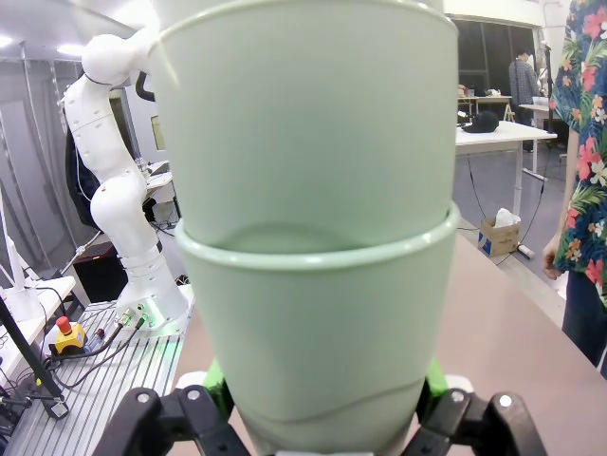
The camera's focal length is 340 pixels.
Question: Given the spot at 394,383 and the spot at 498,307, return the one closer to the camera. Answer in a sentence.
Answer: Between the spot at 498,307 and the spot at 394,383, the nearer to the camera turns out to be the spot at 394,383.

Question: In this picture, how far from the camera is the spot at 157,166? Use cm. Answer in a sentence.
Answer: The camera sees the spot at 157,166 at a depth of 280.6 cm.

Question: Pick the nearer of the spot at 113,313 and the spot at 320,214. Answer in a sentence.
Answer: Weighing the spot at 113,313 against the spot at 320,214 for camera distance, the nearer is the spot at 320,214.

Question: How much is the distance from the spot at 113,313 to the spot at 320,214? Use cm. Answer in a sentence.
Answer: The spot at 320,214 lies at a distance from the spot at 113,313 of about 105.6 cm.

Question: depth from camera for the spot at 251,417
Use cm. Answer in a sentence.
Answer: The distance between the camera and the spot at 251,417 comes out to 9.6 cm.

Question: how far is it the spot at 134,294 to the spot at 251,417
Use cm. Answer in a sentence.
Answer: The vector from the spot at 134,294 to the spot at 251,417 has a length of 83.8 cm.

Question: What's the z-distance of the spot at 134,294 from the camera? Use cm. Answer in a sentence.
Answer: The spot at 134,294 lies at roughly 81.1 cm from the camera.

